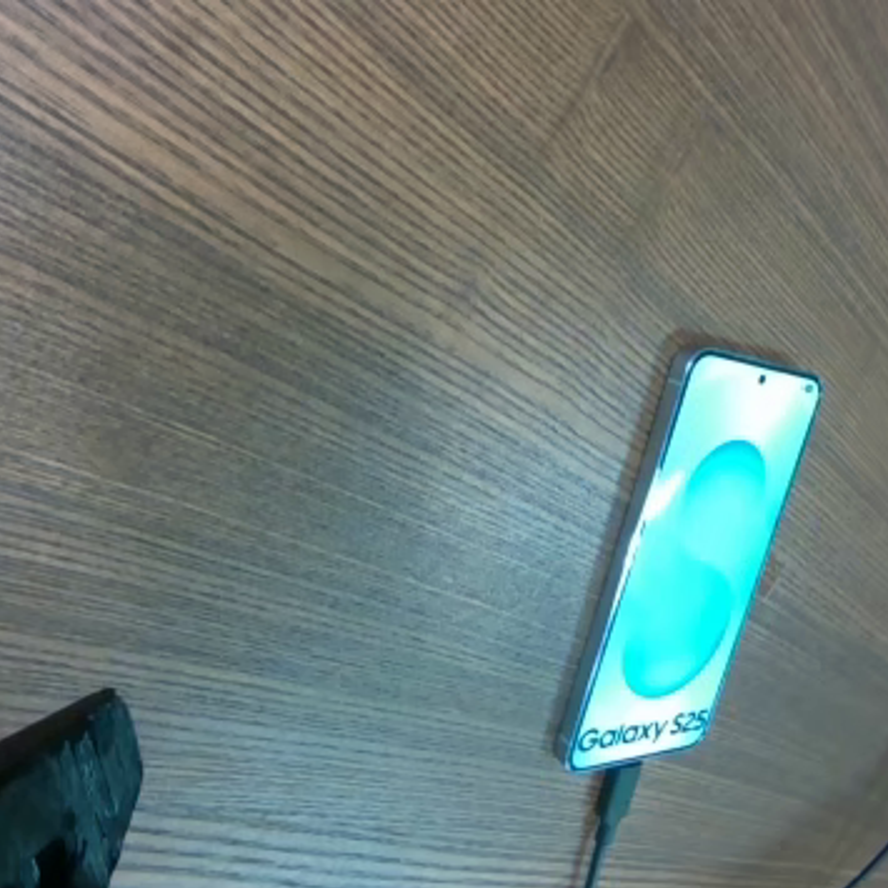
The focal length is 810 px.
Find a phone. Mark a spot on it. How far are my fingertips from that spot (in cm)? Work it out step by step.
Where the fingertips would meet: pixel (533, 739), depth ≈ 9.5 cm
Phone: pixel (736, 411), depth ≈ 25.7 cm
Forward = object depth − fingertip depth = 25.7 − 9.5 = 16.2 cm
Right of the fingertips ≈ 6.3 cm
Down from the fingertips ≈ -4.7 cm
Total distance = √(forward² + right² + down²) = √(16.2² + 6.3² + (-4.7)²) = 18.0 cm
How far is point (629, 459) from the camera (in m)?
0.25
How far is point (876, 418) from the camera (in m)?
0.33
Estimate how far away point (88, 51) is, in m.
0.14
